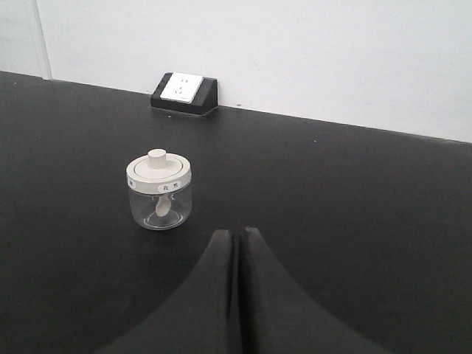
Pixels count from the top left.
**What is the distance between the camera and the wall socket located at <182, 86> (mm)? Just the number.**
892

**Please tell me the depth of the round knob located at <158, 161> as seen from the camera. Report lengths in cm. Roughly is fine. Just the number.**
45

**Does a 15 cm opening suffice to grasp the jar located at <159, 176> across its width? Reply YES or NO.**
YES

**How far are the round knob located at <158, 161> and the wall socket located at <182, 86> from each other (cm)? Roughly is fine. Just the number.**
48

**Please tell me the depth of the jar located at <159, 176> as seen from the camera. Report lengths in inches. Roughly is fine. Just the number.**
17

